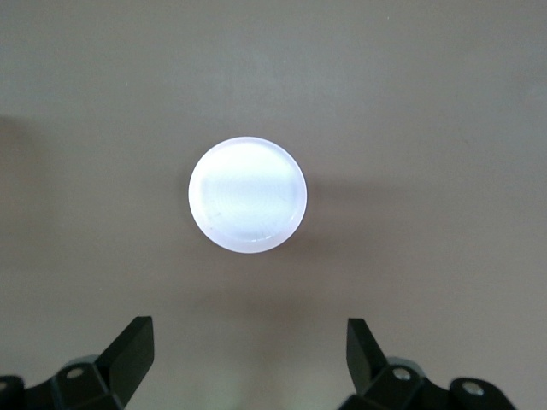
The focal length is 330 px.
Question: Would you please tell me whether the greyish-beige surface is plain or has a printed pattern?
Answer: The surface is plain, with only soft shadows and faint reflections on it.

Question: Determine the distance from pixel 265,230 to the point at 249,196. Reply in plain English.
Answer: ~62 mm

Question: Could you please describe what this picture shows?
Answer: A bright white round object sits against a plain greyish-beige surface, with two black gripper fingers reaching in from the bottom of the view.

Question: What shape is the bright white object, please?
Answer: The bright white object is round.

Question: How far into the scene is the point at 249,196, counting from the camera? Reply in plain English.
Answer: The depth is 533 mm.

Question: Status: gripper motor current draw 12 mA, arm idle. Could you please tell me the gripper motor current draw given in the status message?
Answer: 12 mA

